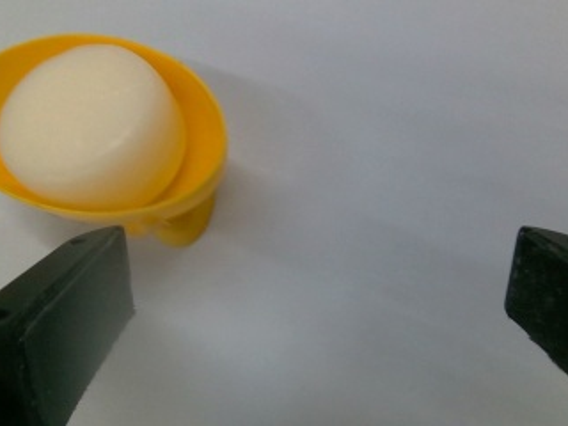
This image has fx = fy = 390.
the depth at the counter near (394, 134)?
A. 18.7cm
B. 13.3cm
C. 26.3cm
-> A
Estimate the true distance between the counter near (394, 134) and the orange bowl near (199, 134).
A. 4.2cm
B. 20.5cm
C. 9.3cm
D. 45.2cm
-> C
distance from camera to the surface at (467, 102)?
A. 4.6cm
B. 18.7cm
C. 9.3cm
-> B
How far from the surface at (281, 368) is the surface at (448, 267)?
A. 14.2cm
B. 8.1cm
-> B
